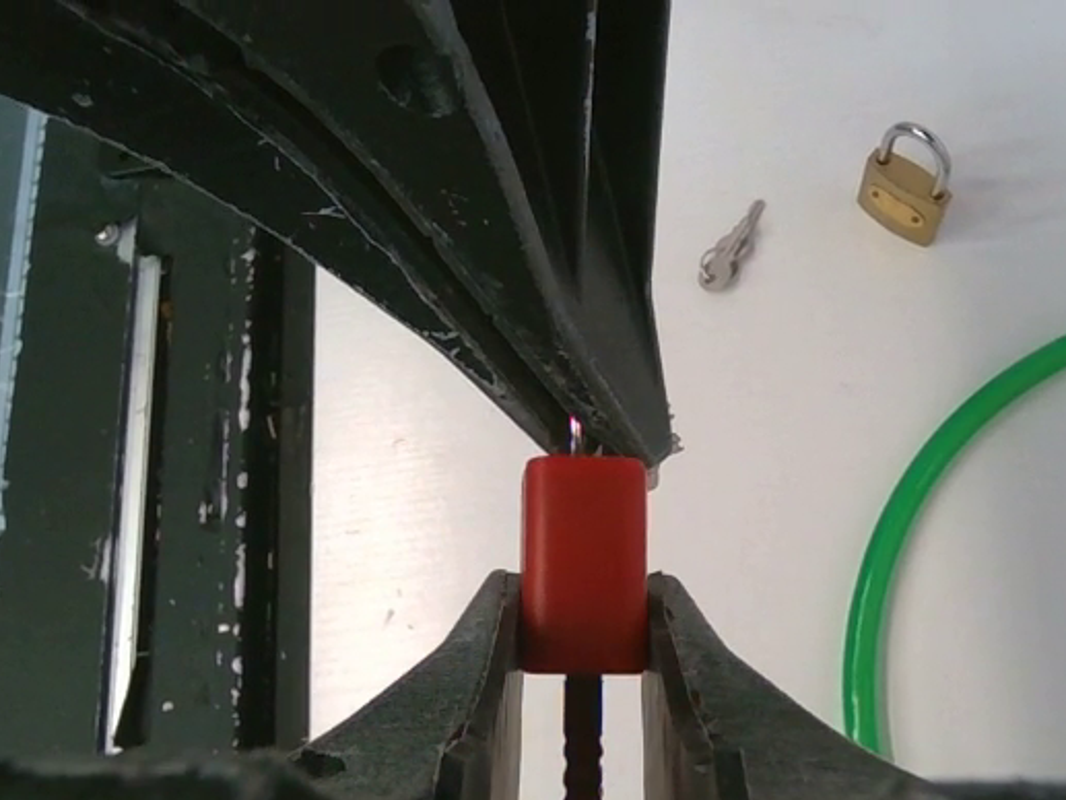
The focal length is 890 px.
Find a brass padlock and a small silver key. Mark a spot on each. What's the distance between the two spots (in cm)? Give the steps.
Brass padlock: pixel (902, 196), depth ≈ 35.7 cm
Small silver key: pixel (720, 262), depth ≈ 38.3 cm
Gap across the image ≈ 7.3 cm
Depth gap = 38.3 - 35.7 = 2.6 cm
Total distance = √(gap across the image² + depth gap²) = √(7.3² + 2.6²) = 7.7 cm
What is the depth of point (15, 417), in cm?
41.2
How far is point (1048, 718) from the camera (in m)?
0.322
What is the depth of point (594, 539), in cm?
12.2
